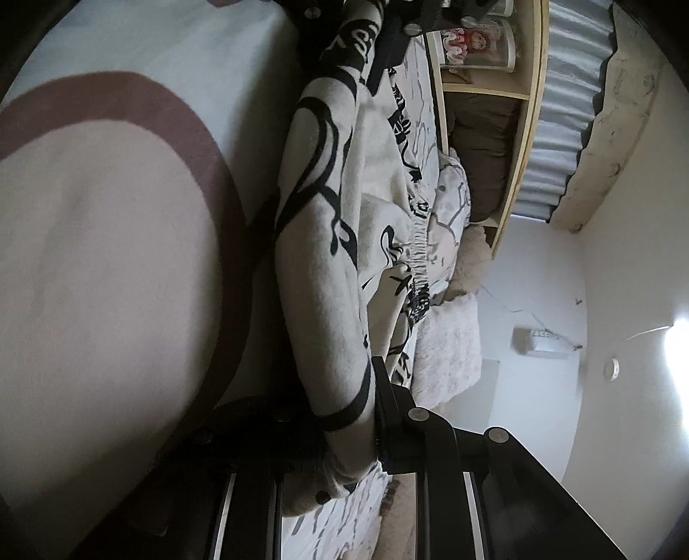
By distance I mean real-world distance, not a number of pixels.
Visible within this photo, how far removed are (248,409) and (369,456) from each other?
0.042 metres

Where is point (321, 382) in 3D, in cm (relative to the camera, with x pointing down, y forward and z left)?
(2.3, 6.8, 0.7)

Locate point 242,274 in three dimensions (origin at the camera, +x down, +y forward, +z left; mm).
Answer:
(-6, 72, 30)

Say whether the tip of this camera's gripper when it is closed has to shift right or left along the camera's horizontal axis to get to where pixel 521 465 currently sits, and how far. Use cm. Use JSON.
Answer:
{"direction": "right", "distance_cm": 4.7}

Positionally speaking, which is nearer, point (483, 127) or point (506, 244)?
point (483, 127)

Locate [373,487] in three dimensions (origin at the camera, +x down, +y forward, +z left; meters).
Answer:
(0.422, 0.472, -0.057)

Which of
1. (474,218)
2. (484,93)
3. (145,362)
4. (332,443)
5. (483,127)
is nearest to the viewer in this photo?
(145,362)

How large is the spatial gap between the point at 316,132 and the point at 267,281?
0.049 m

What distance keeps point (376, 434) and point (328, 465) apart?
18 mm

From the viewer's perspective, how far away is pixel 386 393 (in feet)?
0.292

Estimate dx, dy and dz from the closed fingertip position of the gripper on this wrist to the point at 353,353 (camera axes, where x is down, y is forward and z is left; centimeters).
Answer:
(-2.1, -5.7, -0.1)

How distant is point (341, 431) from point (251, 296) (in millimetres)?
48

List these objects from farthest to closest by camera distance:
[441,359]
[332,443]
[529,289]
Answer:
[529,289] > [441,359] > [332,443]

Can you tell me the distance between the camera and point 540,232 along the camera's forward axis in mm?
1267

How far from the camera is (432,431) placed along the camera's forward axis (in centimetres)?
6.8

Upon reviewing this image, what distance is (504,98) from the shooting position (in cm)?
47.4

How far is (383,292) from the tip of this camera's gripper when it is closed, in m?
0.051

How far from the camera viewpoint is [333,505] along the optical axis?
0.637 feet

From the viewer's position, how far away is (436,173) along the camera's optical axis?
693 mm

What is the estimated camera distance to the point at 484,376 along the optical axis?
3.875ft

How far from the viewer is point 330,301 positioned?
68mm

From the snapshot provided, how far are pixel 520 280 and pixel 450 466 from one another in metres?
1.524

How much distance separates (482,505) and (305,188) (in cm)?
10.0

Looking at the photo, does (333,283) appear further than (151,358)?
Yes

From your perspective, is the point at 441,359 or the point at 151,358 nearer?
the point at 151,358

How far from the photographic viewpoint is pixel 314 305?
0.220 feet

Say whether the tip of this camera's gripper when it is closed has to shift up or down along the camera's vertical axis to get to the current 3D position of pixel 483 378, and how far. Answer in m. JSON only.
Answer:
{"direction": "down", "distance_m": 0.381}
